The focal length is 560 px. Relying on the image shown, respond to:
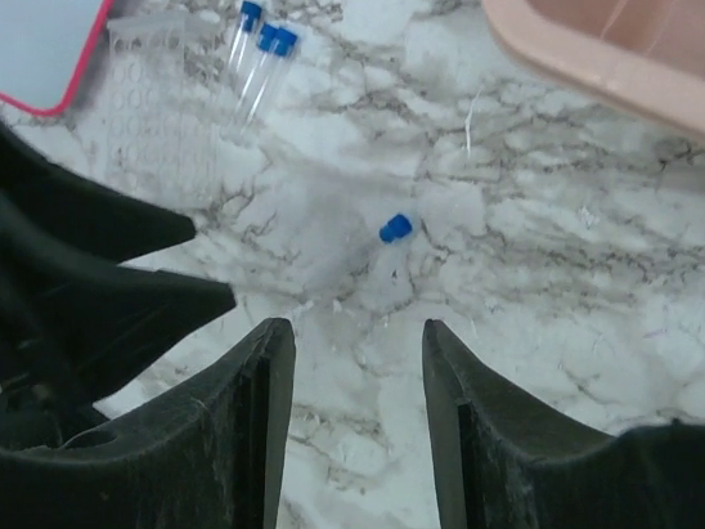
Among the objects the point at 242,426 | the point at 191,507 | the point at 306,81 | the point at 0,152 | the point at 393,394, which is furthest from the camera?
the point at 306,81

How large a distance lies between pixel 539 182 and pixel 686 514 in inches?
10.97

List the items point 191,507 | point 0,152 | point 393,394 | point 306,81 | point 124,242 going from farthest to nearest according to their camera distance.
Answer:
point 306,81 > point 393,394 > point 124,242 > point 0,152 > point 191,507

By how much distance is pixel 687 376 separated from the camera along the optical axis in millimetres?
259

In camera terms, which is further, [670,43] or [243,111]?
[243,111]

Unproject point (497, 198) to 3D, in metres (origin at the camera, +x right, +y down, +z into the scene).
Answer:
(0.080, -0.036, 0.303)

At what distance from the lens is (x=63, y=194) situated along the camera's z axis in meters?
0.263

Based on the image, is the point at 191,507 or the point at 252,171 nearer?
the point at 191,507

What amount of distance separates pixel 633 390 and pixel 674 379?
0.065 ft

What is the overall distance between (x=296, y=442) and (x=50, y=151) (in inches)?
13.66

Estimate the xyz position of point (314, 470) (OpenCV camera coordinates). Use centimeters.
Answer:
(-2.5, 13.7, 37.5)

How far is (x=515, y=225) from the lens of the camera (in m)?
0.298

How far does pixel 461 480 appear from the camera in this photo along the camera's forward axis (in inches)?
3.03

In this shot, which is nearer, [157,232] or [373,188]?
[157,232]

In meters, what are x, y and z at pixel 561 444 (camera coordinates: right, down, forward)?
(0.025, 0.022, 0.067)

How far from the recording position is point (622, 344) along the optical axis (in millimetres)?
273

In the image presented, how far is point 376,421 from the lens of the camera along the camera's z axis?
348 mm

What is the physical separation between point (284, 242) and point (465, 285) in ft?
0.423

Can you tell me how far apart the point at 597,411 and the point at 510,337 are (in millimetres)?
57

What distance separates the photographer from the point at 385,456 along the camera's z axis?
0.346m

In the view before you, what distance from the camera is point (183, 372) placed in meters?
0.434

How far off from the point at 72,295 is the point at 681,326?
10.53 inches

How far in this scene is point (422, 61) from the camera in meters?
0.321
